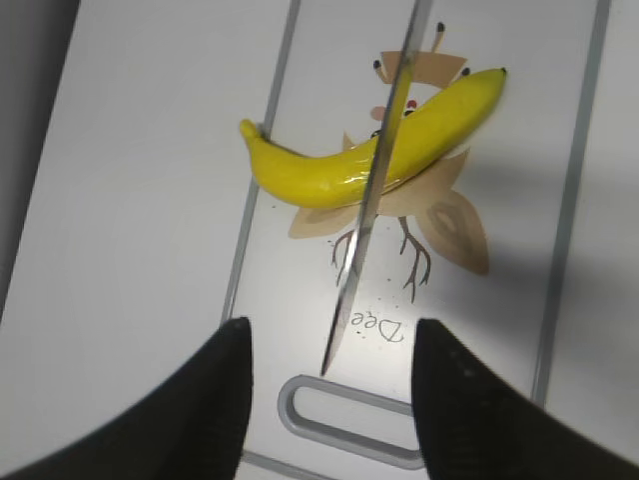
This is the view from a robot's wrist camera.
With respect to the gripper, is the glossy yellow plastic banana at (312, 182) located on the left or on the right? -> left
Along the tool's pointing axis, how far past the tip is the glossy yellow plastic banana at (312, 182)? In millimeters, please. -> 210
